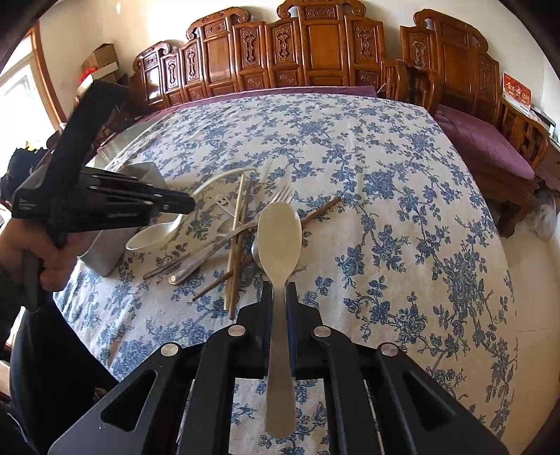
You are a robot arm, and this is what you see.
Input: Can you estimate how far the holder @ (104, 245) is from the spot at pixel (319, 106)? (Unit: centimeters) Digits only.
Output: 56.5
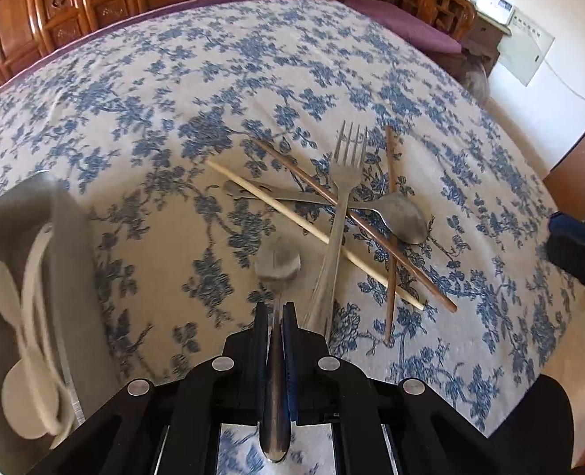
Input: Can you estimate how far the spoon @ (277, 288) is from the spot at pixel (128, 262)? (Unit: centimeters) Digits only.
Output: 10.6
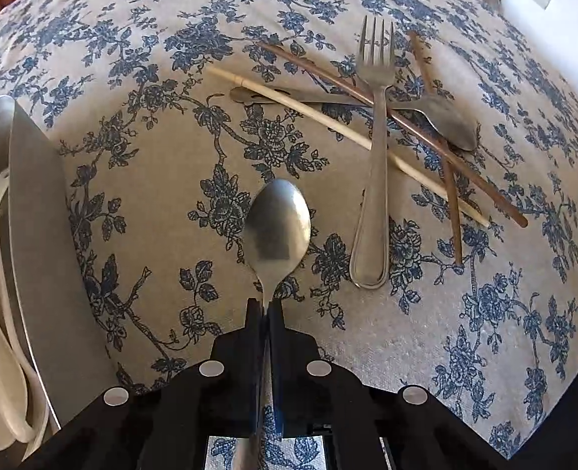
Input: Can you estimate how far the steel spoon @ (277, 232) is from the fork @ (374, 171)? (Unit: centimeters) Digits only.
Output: 6.0
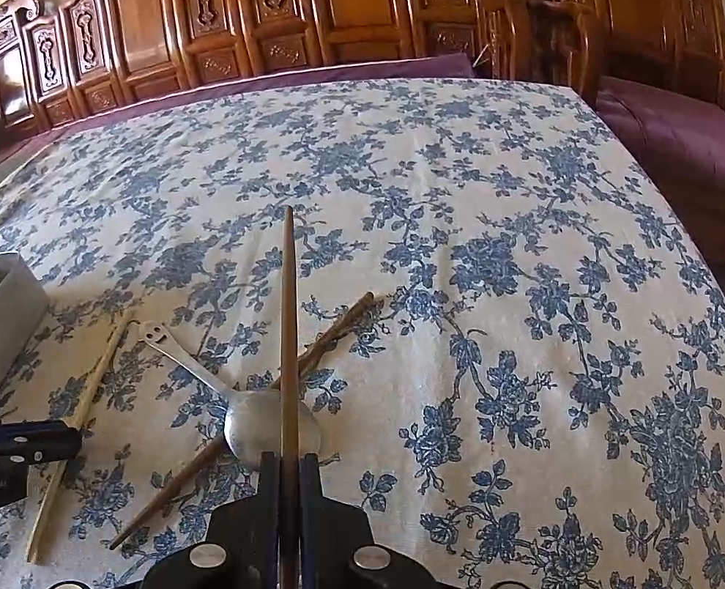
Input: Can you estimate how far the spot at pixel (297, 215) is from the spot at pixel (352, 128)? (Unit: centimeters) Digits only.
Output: 18.9
